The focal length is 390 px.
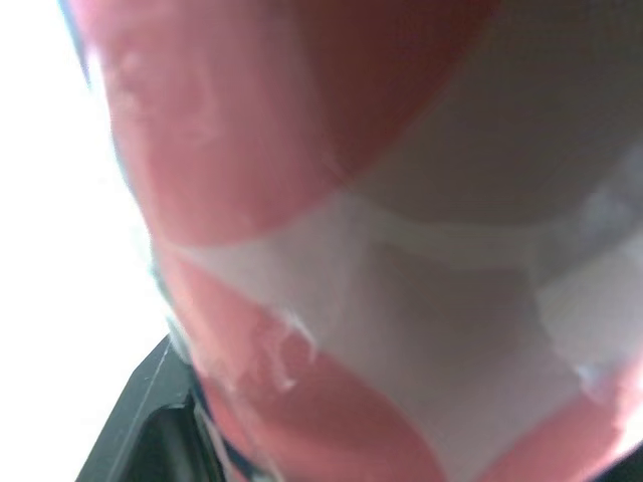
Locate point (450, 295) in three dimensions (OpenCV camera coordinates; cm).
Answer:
(1.8, 0.8, 5.6)

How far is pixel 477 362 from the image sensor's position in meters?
0.057

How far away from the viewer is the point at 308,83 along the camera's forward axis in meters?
0.054

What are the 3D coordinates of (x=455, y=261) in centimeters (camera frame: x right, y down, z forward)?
(1.9, 0.3, 5.5)

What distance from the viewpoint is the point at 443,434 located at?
58 millimetres

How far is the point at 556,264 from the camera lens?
0.056m

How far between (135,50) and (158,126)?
0.036ft

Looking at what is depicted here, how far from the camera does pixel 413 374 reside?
0.057 m

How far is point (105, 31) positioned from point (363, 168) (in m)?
0.043

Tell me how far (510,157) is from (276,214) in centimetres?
3.3

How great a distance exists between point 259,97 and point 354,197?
1.9 cm

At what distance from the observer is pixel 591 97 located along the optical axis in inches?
2.03

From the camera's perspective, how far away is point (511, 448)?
0.058 meters

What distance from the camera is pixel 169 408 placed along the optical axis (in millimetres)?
56

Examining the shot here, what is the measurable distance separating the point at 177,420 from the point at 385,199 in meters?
0.045

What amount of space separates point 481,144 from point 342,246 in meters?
0.024

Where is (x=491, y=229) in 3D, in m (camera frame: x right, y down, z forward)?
(0.023, -0.002, 0.054)

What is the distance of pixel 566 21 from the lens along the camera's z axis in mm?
50
